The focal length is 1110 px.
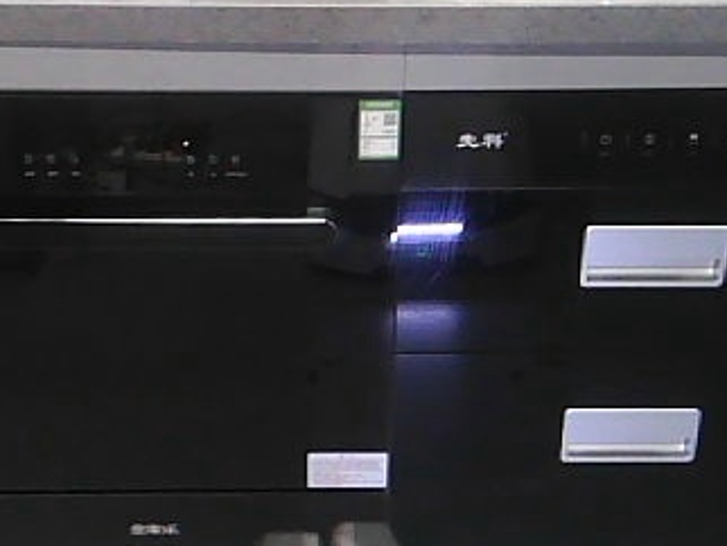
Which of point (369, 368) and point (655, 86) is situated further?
point (369, 368)

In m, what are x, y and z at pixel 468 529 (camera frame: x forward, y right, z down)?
(1.423, 0.134, 0.329)

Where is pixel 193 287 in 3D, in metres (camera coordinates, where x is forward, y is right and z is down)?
(1.255, -0.193, 0.017)

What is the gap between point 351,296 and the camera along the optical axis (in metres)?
1.279

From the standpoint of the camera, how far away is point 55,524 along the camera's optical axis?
4.535 ft

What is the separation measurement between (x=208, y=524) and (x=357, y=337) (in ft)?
1.061

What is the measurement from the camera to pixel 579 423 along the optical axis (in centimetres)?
136.7

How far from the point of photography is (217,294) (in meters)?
1.260

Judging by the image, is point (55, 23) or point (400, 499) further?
point (400, 499)

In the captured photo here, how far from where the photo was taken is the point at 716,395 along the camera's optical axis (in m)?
1.360

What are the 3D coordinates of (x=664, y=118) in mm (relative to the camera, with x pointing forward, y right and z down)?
(1221, 321, -165)

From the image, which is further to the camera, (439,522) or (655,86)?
(439,522)

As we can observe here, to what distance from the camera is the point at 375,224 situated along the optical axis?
124.6 cm

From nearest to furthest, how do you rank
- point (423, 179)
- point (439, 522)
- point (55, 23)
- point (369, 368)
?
point (55, 23), point (423, 179), point (369, 368), point (439, 522)

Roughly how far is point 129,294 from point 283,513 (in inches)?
13.96

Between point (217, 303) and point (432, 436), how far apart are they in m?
0.317

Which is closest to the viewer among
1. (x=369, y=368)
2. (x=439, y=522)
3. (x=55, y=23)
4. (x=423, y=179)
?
(x=55, y=23)

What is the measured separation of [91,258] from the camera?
1.230 metres

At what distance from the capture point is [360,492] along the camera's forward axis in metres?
1.389

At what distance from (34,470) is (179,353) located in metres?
0.247

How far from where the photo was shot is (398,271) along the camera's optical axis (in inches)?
50.16

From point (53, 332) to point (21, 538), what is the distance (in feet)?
0.994

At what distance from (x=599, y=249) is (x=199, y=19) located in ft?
1.670
